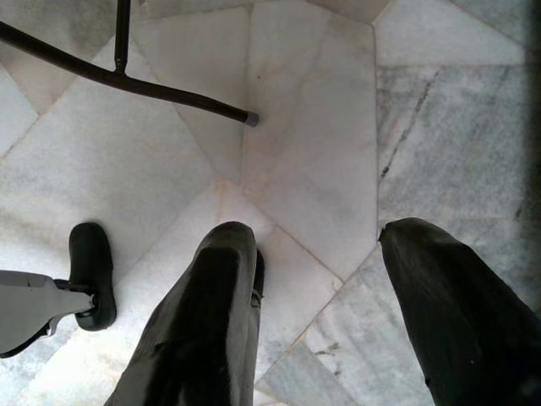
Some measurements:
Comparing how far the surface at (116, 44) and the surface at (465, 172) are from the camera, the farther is the surface at (465, 172).
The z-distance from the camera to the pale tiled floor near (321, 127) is 25.0 inches.
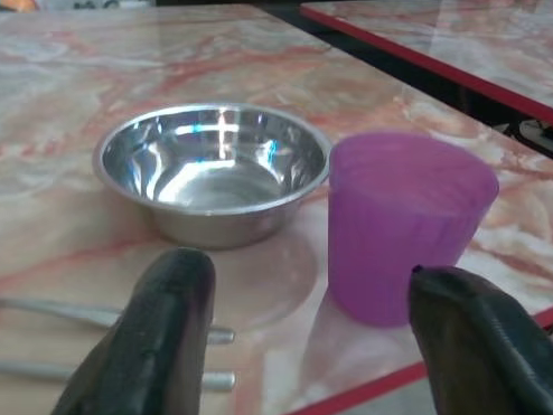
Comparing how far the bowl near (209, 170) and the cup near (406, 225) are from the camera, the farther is the bowl.
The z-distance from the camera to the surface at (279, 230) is 11.5 inches.
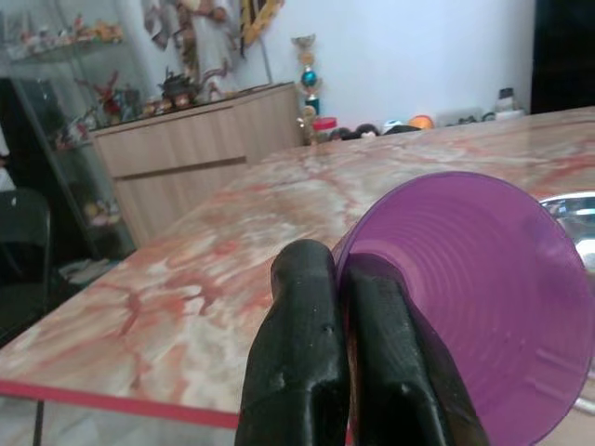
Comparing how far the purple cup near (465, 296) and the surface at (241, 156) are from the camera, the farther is the surface at (241, 156).
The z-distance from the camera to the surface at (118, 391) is 11.6 inches.
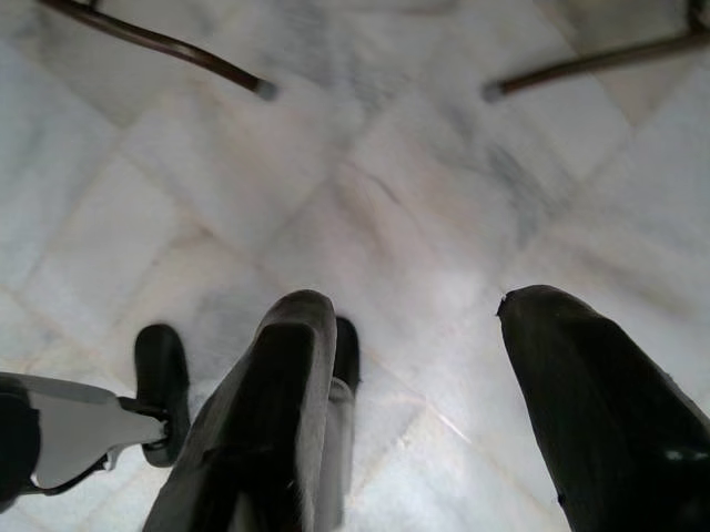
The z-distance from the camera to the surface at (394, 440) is 25.2 inches.
